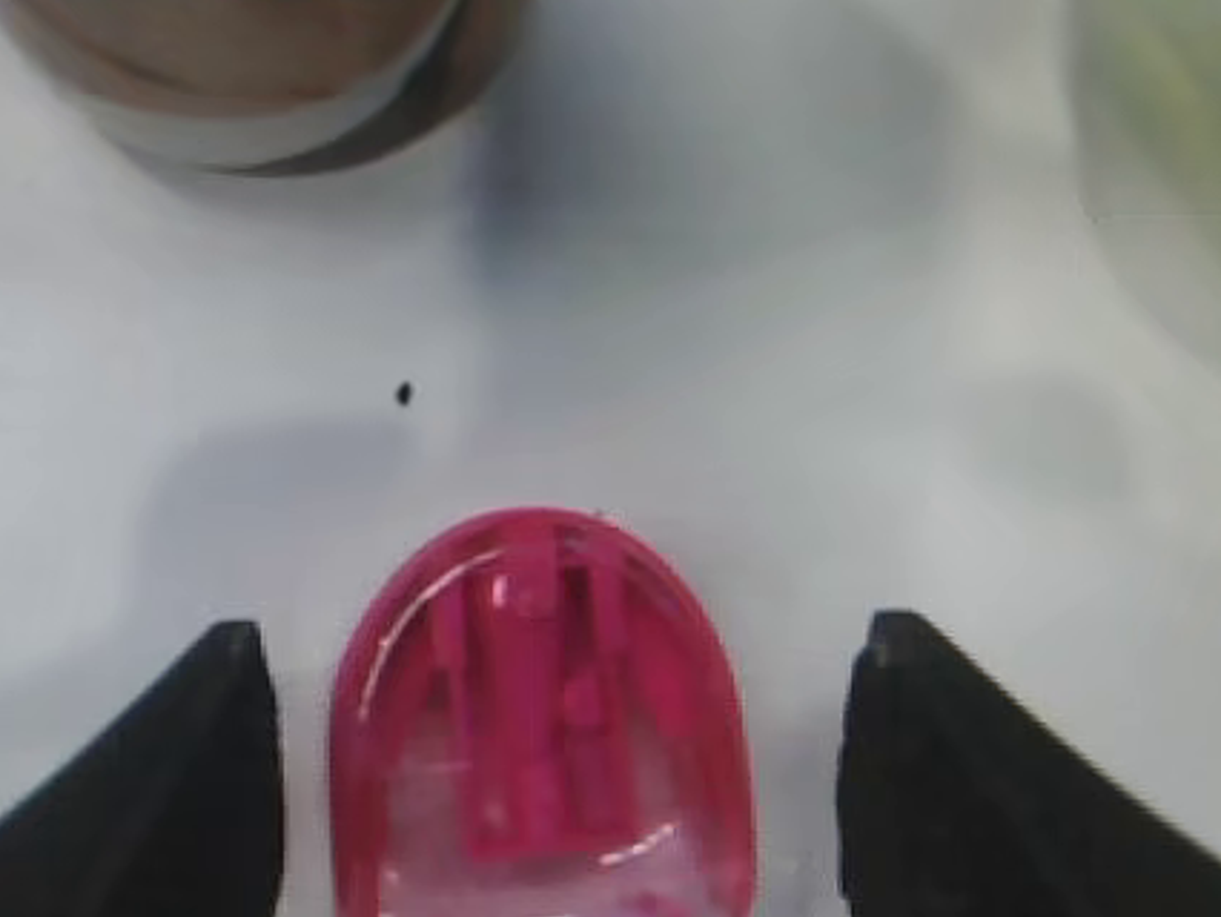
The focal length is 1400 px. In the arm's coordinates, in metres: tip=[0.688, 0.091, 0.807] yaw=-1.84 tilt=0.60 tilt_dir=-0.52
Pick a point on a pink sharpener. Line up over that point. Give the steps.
Pink sharpener: pixel (540, 755)
Where the gripper would land: (545, 652)
Error right in the image ~ -0.001 m
Error up in the image ~ -0.009 m
Image right, in the arm's axes = (cos(yaw), sin(yaw)) = (cos(-1.84), sin(-1.84)) = (-0.266, -0.964)
Image up, in the arm's axes = (-sin(yaw), cos(yaw)) = (0.964, -0.266)
Move = error right * image right + error up * image up = -0.001 * (-0.266, -0.964) + (-0.009) * (0.964, -0.266) = (-0.008, 0.003) m
Target = tip + move = (0.688, 0.091) + (-0.008, 0.003) = (0.680, 0.094) m
Length of the move = sqrt((-0.008)**2 + 0.003**2) = 0.009 m
Lined up to begin with (within 0.02 m)? 0.009 < 0.02, so yes
